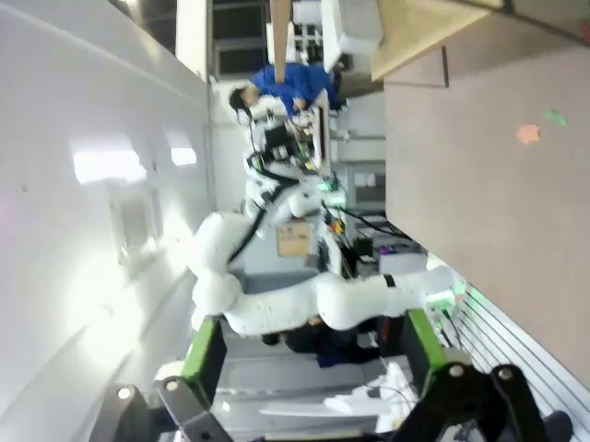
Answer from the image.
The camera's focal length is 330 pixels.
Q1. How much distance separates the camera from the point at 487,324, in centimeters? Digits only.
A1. 68.8

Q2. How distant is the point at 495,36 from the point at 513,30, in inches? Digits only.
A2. 1.9

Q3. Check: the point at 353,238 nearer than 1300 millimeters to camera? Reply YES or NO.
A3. NO

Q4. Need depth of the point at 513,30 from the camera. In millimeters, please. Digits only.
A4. 337

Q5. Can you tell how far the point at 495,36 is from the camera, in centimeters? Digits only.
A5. 38.2

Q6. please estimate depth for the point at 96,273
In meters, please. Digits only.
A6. 2.141

